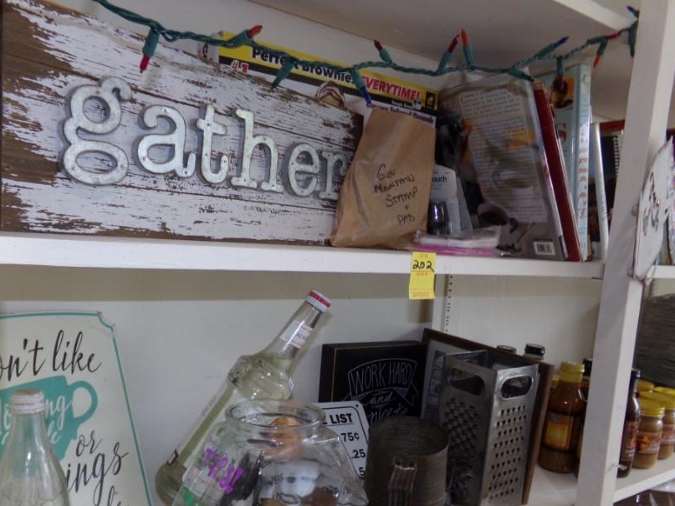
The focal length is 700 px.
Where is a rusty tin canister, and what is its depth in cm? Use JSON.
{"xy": [406, 483], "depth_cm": 84.8}
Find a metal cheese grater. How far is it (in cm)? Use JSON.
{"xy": [486, 429], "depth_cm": 92.1}
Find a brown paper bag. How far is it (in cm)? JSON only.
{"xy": [386, 183], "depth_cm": 81.8}
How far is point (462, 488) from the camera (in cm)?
96.3
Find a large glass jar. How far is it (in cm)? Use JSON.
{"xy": [271, 503], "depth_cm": 77.8}
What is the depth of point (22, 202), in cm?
61.7
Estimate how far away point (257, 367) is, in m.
0.90
